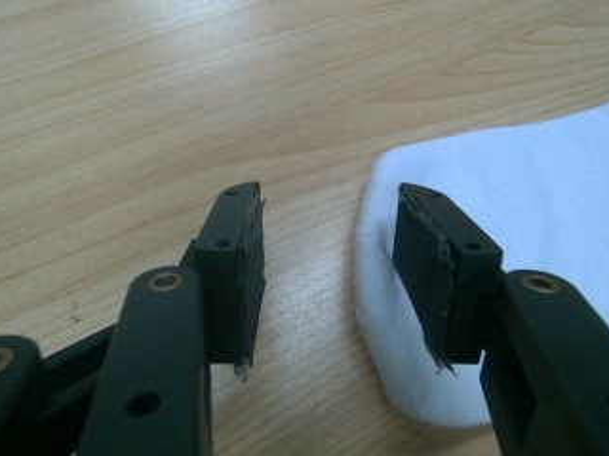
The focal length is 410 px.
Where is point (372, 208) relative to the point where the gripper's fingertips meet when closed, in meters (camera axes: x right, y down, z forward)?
(0.012, -0.008, 0.018)

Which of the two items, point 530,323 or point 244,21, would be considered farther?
point 244,21

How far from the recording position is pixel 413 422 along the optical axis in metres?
0.11

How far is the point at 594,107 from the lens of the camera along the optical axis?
15.5cm

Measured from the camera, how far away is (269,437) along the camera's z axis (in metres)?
0.10

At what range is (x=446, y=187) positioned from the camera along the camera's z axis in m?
0.13

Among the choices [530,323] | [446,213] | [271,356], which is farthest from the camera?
[271,356]

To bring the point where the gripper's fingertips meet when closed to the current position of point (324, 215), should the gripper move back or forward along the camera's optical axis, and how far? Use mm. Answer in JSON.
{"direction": "forward", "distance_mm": 18}

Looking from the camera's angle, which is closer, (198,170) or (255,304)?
(255,304)

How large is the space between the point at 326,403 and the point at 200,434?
0.07 meters

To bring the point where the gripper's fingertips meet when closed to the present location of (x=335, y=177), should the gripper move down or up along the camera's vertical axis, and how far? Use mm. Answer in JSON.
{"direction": "up", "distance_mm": 19}

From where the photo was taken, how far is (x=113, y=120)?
140 mm

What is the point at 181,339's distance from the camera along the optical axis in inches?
2.37

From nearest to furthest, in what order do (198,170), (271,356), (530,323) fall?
(530,323)
(271,356)
(198,170)

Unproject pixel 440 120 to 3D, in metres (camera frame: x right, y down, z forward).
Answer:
(0.049, -0.039, 0.148)

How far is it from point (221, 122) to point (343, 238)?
0.06 meters

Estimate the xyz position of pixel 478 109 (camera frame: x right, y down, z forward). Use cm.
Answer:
(6.4, -4.4, 15.1)

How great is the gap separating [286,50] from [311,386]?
0.12 metres

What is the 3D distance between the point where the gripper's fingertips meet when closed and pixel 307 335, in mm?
29

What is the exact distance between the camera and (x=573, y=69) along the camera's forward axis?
16.3 cm

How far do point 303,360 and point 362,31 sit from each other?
12.9 centimetres

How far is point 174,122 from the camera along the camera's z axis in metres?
0.14

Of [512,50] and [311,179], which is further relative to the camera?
[512,50]

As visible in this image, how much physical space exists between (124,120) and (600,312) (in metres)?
0.16

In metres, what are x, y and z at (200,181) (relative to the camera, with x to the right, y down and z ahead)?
(-0.033, -0.015, 0.132)

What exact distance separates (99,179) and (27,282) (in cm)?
3.7

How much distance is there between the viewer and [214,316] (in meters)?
0.08
